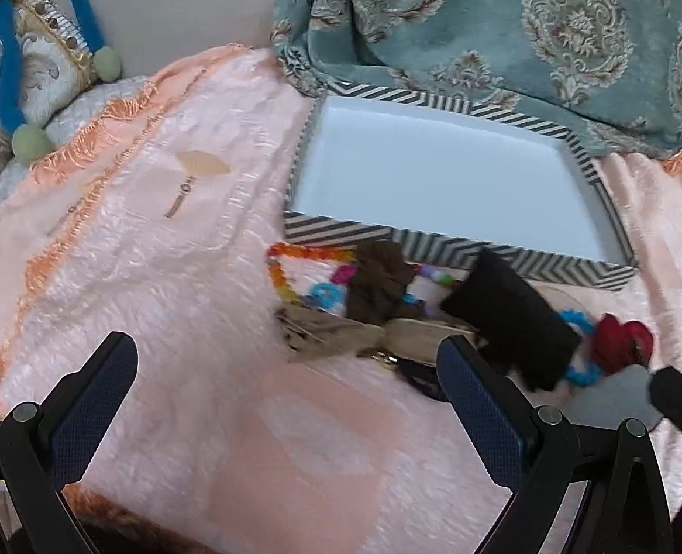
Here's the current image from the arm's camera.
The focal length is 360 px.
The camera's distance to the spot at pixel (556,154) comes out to 39.4 centimetres.
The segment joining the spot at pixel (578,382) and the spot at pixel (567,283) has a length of 9.3 centimetres.
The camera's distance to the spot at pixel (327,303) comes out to 25.1 centimetres.
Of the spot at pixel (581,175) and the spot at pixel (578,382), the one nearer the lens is the spot at pixel (578,382).
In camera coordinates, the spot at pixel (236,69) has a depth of 44.6 centimetres.
